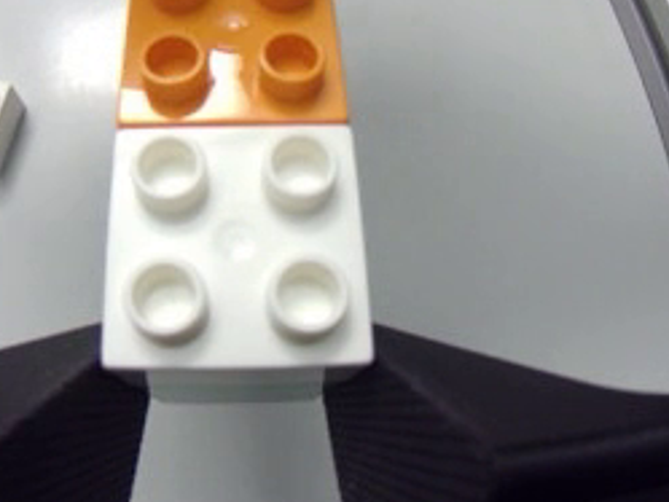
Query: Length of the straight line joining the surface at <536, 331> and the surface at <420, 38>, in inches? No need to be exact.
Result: 5
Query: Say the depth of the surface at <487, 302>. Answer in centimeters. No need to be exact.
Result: 22
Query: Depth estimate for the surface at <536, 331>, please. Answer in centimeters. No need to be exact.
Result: 22
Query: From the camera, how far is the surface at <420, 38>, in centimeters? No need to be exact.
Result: 24
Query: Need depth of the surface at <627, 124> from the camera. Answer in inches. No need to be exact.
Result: 10
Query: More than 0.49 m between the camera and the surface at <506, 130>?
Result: No.
